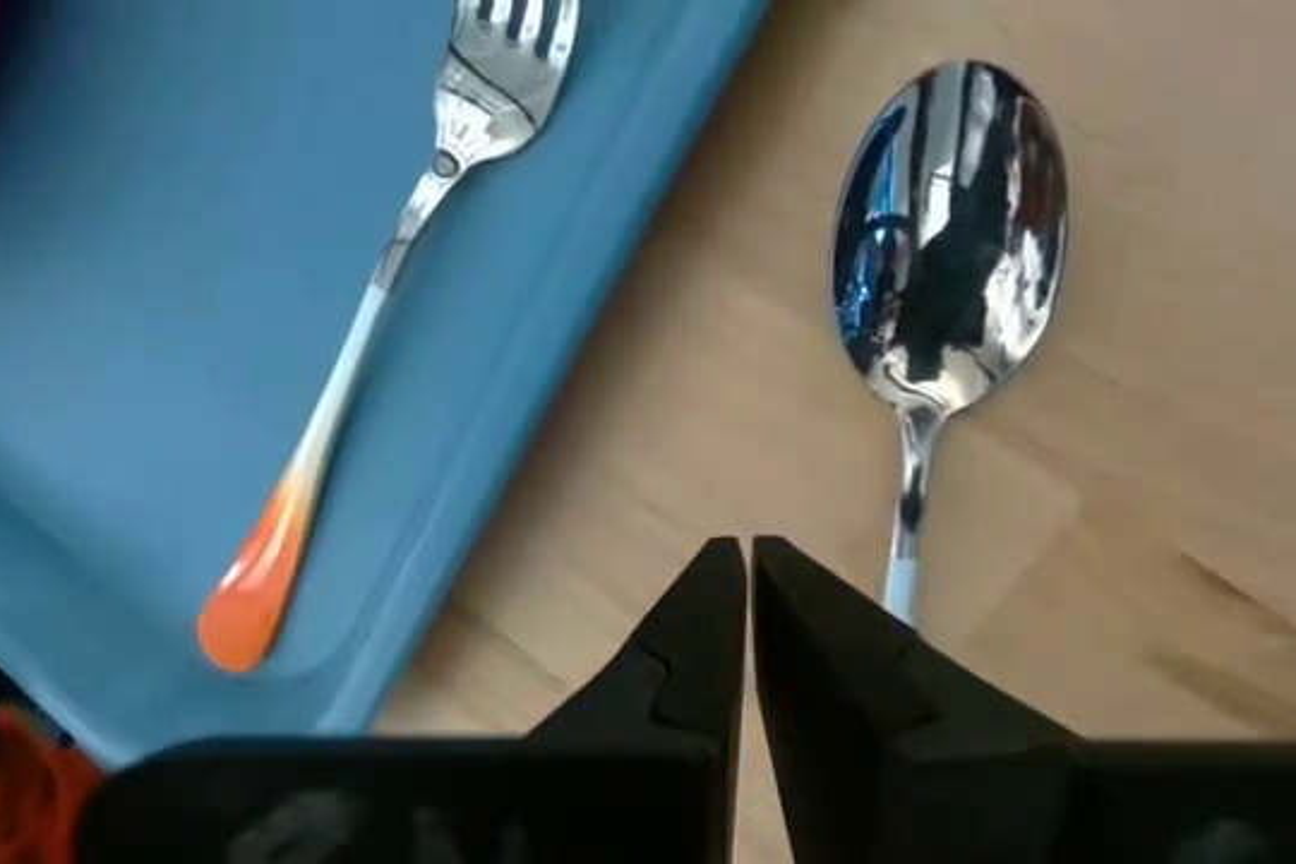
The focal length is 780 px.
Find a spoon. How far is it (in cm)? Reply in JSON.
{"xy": [949, 178], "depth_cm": 11.5}
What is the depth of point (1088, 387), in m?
0.13
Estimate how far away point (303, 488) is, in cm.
17.7
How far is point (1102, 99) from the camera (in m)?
0.12
